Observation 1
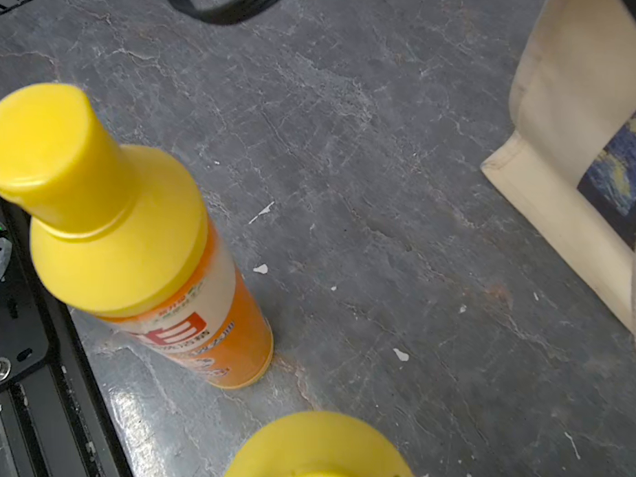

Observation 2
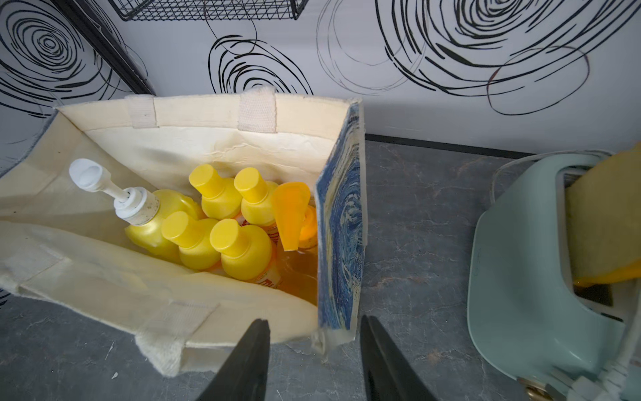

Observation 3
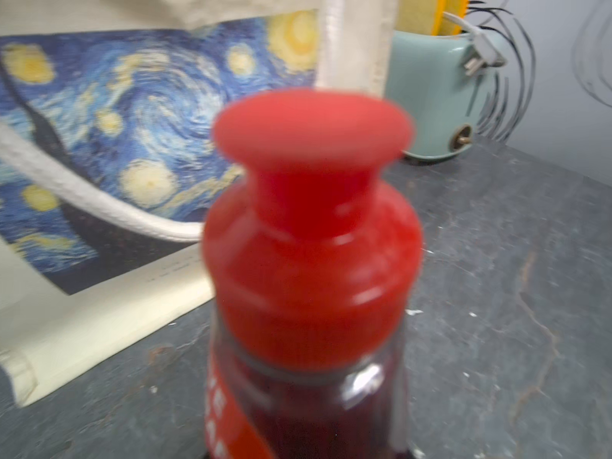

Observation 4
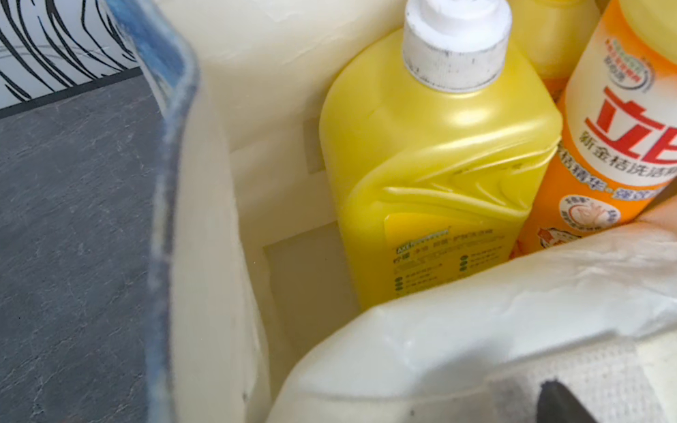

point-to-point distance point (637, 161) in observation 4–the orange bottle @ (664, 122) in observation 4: 2 cm
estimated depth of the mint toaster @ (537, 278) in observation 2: 21 cm
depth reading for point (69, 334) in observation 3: 21 cm
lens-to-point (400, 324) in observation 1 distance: 33 cm
